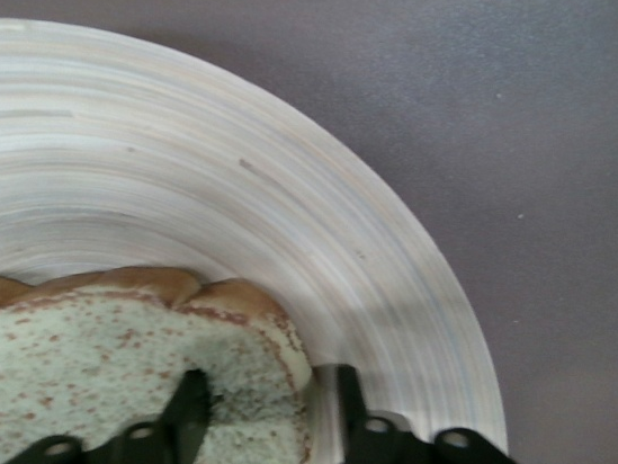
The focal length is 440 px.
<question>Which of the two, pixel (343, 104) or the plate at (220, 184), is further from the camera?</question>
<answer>pixel (343, 104)</answer>
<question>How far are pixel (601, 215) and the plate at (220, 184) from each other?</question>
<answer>5.8 inches</answer>
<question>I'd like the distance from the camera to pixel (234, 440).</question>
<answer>6.0 inches</answer>
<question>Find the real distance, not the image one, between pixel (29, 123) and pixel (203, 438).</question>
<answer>4.6 inches</answer>
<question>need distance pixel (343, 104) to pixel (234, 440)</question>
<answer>5.0 inches</answer>
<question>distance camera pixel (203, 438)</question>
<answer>5.8 inches</answer>
